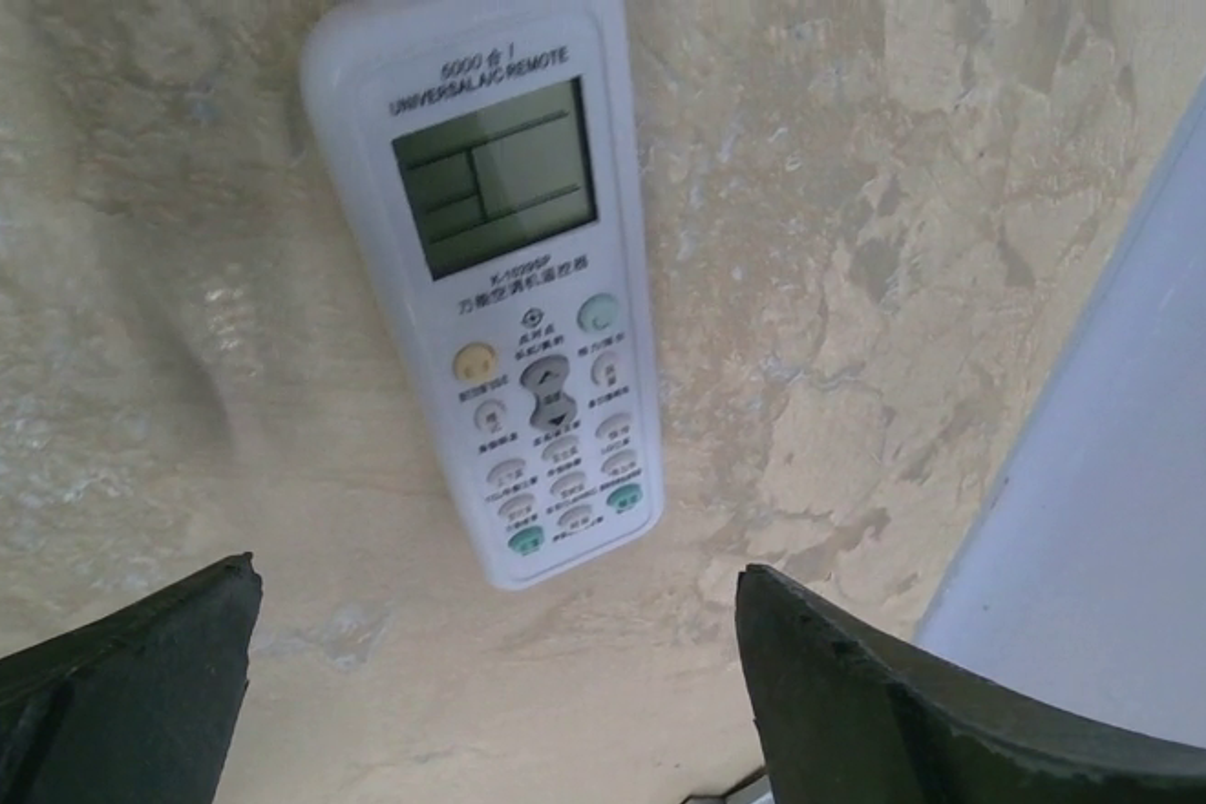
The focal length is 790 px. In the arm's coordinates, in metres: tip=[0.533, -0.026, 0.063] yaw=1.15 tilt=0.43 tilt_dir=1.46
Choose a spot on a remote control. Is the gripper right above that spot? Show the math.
Remote control: at (494, 293)
Spot straight below the gripper: (457, 495)
Offset right in the image ≈ 0.009 m
Offset up in the image ≈ 0.046 m
Image right, in the arm's axes = (cos(yaw), sin(yaw)) = (cos(1.15), sin(1.15)) = (0.408, 0.913)
Image up, in the arm's axes = (-sin(yaw), cos(yaw)) = (-0.913, 0.408)
Move = offset right × image right + offset up × image up = 0.009 × (0.408, 0.913) + 0.046 × (-0.913, 0.408) = (-0.038, 0.027) m
Goal = tip + move = (0.533, -0.026) + (-0.038, 0.027) = (0.495, 0.001) m
Distance to move = √((-0.038)² + 0.027²) = 0.047 m
Lined up (within 0.02 m)? 0.047 ≥ 0.02, so no
